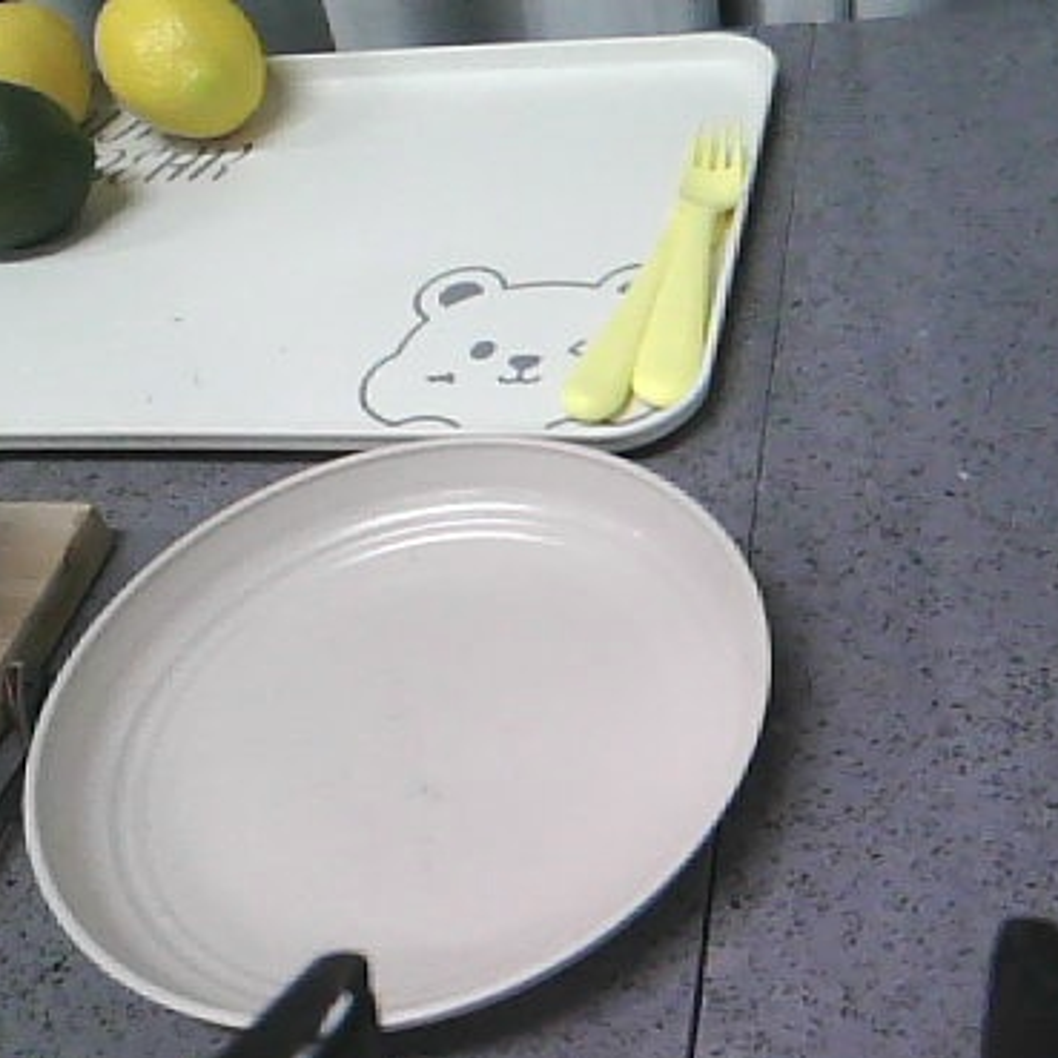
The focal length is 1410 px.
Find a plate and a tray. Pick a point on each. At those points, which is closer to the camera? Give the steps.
Plate: at (422, 715), depth ≈ 39.9 cm
Tray: at (288, 285), depth ≈ 55.2 cm
Depths: 39.9 < 55.2
Closer: plate
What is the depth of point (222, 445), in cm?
48.5
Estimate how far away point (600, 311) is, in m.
0.51
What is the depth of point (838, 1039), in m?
0.32
